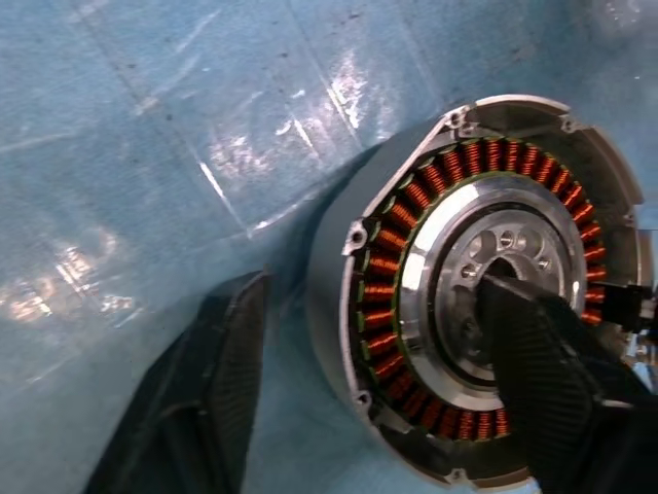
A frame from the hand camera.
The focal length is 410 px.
the point at x=497, y=73 depth:
12.9 cm
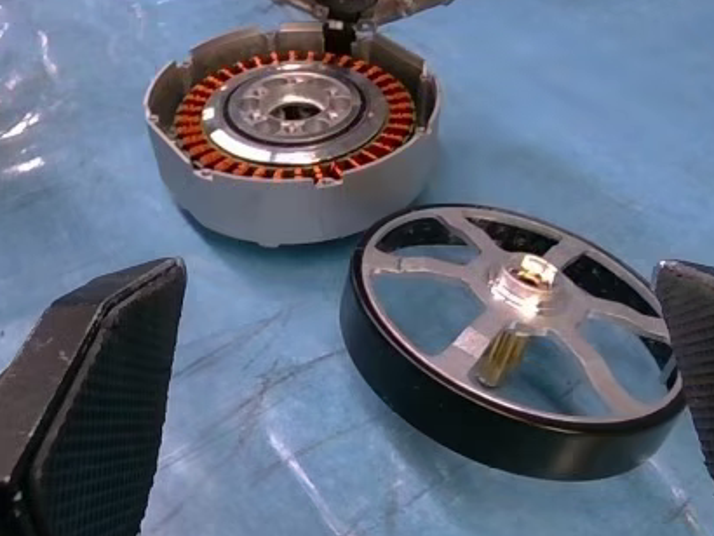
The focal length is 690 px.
the point at x=188, y=453 depth:
16.9 cm
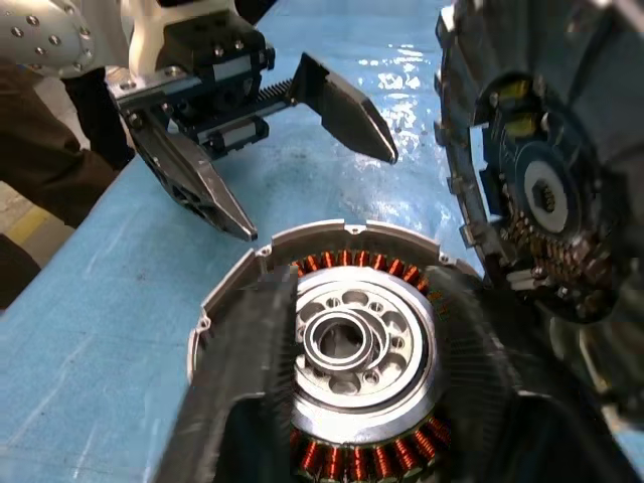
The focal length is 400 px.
the point at x=300, y=329 depth:
9.9 cm
